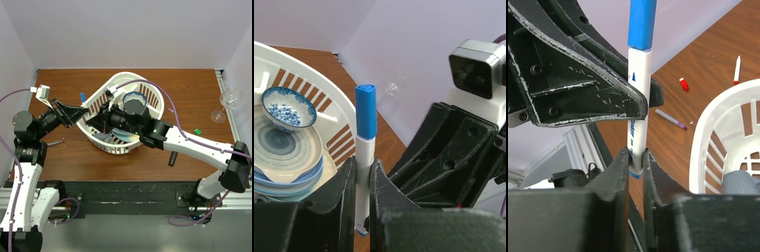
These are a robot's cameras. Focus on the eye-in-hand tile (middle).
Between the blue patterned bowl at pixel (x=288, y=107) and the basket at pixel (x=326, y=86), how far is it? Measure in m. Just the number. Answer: 0.103
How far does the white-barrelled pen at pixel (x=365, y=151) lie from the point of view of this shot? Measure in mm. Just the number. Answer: 126
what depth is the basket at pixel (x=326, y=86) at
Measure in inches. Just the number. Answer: 20.2
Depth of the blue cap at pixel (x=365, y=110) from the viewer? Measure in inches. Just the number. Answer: 4.4
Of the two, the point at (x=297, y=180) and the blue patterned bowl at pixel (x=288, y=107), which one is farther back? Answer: blue patterned bowl at pixel (x=288, y=107)
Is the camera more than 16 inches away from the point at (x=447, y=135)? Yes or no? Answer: No
